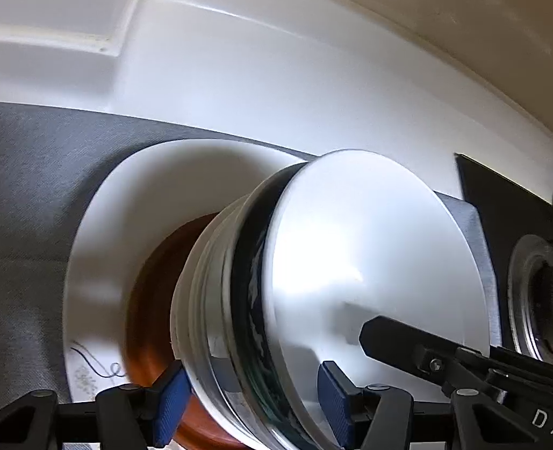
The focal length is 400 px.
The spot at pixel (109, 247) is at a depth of 192 millimeters.
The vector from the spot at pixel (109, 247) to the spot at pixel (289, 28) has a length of 286 millimeters.
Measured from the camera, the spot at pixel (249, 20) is 353 millimeters away.
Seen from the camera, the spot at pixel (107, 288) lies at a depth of 187 millimeters.
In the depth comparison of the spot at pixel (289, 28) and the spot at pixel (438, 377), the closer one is the spot at pixel (438, 377).
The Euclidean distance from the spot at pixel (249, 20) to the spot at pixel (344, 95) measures 117 millimeters.
